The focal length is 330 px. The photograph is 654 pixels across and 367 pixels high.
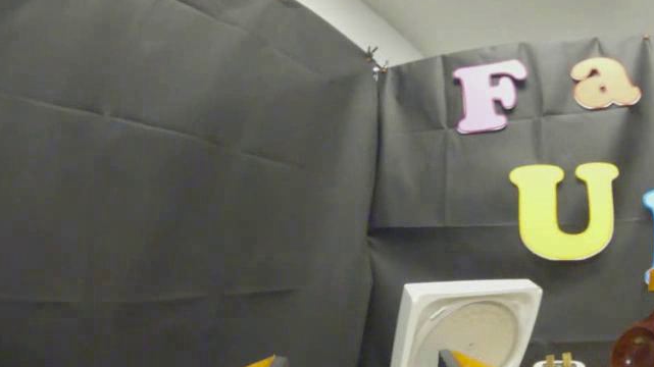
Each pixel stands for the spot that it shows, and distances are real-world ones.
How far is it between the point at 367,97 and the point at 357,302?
3.275ft

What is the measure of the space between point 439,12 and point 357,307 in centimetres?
296.8

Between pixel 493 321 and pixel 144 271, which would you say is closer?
pixel 493 321

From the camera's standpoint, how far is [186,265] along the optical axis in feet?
2.33

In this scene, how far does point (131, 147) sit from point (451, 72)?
4.124 feet

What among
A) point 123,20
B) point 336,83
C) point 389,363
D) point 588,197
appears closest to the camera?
point 123,20

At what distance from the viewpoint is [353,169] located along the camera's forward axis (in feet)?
4.11

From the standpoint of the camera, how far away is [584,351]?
0.60m

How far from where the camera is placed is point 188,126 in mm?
770

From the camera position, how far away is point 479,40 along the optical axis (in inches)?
111.26

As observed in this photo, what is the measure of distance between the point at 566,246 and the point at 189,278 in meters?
1.05

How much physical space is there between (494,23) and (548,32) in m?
0.55

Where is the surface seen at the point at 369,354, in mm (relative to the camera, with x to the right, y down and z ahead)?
(148, 712, 1037)

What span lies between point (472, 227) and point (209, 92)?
94.0 cm

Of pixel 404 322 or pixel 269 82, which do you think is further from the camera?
pixel 269 82

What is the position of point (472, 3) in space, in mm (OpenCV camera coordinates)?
(1245, -1903, 2307)

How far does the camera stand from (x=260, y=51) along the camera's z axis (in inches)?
38.78

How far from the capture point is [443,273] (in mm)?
997

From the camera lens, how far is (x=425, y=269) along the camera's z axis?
104.1cm

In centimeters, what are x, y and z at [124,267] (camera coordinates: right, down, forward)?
(-45.1, 19.4, 59.5)

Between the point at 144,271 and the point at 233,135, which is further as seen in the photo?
the point at 233,135

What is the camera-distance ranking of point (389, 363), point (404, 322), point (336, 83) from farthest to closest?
point (336, 83)
point (389, 363)
point (404, 322)

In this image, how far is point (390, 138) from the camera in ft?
4.50
